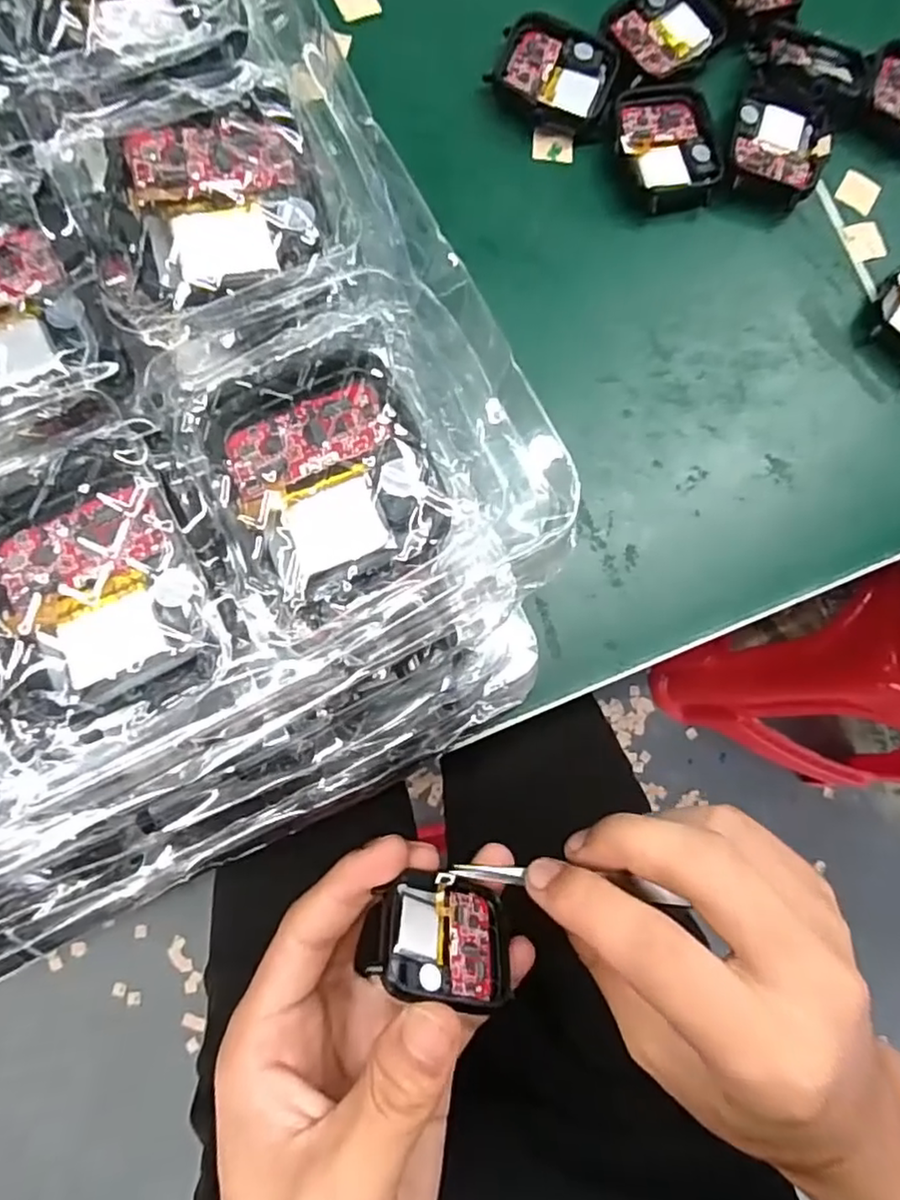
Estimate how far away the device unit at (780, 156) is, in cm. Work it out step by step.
Opposite edges: (784, 87), (785, 211)
Real size ≈ 4.7 cm
Apparent size = √((785 - 784)² + (211 - 87)²) = 124 px
Focal length ≈ 620 px
Distance = focal length · real size / apparent size = 620 · 4.7 / 124 = 23.5 cm
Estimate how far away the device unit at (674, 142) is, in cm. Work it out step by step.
Opposite edges: (667, 86), (667, 213)
Real size ≈ 4.8 cm
Apparent size = 213 - 86 = 127 px
Distance = focal length · real size / apparent size = 620 · 4.8 / 127 = 23.4 cm
